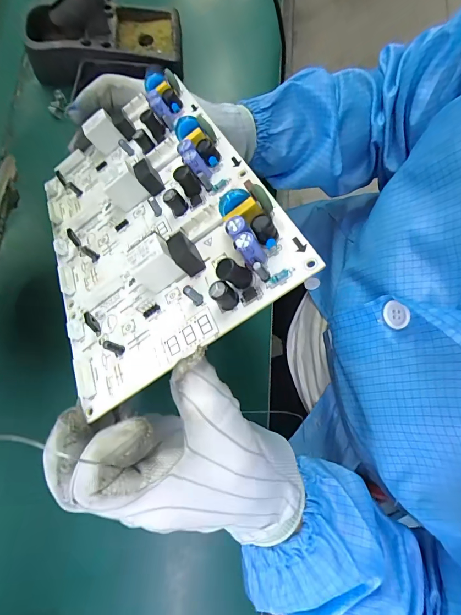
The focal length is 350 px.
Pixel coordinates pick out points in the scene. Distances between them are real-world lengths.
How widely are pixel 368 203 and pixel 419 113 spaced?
178 millimetres

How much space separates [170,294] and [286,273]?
6.5cm

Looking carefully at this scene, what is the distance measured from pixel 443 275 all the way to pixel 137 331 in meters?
0.198

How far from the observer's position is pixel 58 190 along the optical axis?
0.946 ft

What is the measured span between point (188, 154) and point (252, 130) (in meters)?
0.140

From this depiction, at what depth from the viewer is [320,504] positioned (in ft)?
0.731

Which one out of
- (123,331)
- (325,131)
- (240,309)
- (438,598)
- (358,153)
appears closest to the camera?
(240,309)

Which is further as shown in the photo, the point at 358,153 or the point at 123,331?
the point at 358,153

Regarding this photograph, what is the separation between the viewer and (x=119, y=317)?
0.199 meters

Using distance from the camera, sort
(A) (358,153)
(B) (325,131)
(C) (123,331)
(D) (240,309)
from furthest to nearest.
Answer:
(A) (358,153), (B) (325,131), (C) (123,331), (D) (240,309)

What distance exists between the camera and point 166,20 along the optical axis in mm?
403

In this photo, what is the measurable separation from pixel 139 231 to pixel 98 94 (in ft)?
0.451

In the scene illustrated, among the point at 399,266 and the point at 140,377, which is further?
the point at 399,266

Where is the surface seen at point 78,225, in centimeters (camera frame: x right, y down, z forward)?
(-11.0, -5.9, 25.1)

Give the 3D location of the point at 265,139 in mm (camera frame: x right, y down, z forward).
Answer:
(33, -157, 325)

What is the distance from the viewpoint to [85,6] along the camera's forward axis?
1.213 feet

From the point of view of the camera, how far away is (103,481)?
0.159 meters

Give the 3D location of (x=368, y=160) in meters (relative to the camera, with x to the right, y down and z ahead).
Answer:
(0.150, -0.160, 0.379)

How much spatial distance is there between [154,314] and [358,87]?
32.0cm

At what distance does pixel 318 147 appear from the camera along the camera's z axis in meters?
0.337

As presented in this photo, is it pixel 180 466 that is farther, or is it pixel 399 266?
pixel 399 266

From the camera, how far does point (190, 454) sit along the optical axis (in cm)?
17.1

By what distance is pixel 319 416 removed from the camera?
0.415 m
